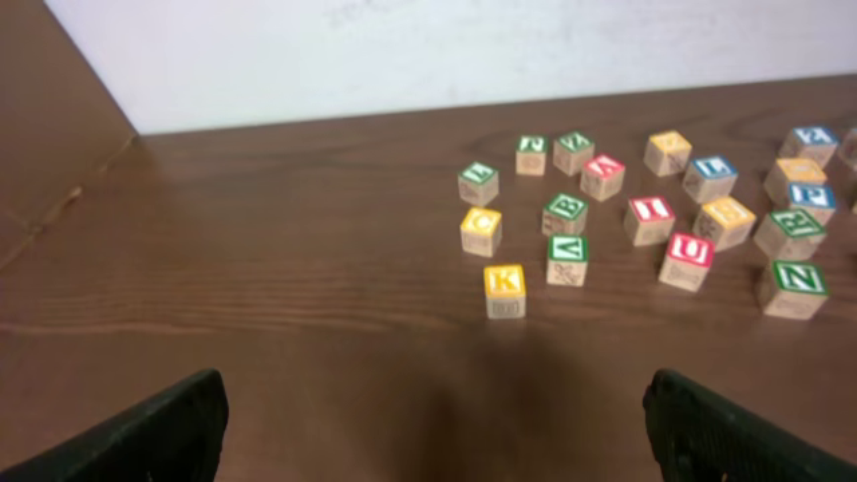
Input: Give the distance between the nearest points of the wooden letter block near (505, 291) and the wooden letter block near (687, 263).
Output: 0.111 m
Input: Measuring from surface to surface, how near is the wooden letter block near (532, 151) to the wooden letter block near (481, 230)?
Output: 0.093 m
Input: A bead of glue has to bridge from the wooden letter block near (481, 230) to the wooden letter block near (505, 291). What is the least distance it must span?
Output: 0.037 m
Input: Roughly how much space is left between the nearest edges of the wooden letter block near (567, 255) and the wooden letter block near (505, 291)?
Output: 0.023 m
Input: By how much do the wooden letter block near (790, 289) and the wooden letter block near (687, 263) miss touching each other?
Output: 0.034 m
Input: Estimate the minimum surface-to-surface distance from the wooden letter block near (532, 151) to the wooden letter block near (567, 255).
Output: 0.120 m
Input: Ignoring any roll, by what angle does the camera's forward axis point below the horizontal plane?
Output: 45°
